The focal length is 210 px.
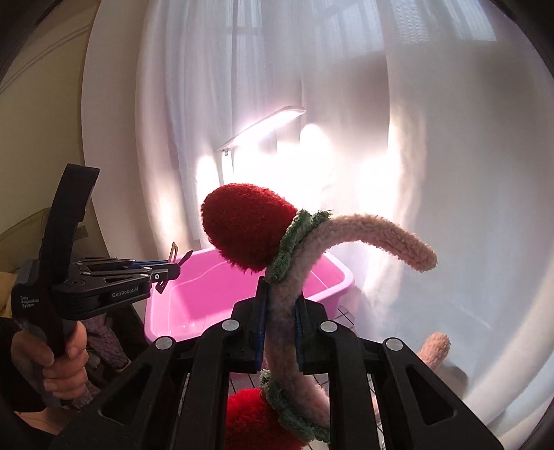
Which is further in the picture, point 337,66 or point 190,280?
point 190,280

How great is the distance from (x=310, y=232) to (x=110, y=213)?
2.160 ft

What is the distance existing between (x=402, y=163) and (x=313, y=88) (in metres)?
0.241

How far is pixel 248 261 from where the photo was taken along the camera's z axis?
11.0cm

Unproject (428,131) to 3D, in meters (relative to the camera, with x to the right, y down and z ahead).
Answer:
(0.163, -0.113, 0.168)

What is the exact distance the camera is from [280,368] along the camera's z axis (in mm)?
89

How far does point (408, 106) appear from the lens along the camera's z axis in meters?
0.175

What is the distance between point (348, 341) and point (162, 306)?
38.8cm

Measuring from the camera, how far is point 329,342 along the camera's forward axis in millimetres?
70

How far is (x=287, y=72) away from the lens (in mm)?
440

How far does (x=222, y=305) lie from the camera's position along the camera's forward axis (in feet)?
1.747

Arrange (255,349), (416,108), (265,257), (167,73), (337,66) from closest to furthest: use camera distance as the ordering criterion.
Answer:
(255,349) → (265,257) → (416,108) → (337,66) → (167,73)

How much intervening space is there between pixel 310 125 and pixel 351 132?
3.21 inches

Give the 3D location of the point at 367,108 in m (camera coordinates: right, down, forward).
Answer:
(0.148, -0.212, 0.288)

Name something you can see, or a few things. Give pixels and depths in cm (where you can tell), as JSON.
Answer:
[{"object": "tub", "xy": [207, 294], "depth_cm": 50.7}, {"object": "fuzzy pink headband", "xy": [381, 232]}, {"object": "clip", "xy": [172, 250]}]

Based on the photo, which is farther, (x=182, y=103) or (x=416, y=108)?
(x=182, y=103)

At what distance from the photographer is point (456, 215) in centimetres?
18.7

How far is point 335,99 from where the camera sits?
0.317 meters
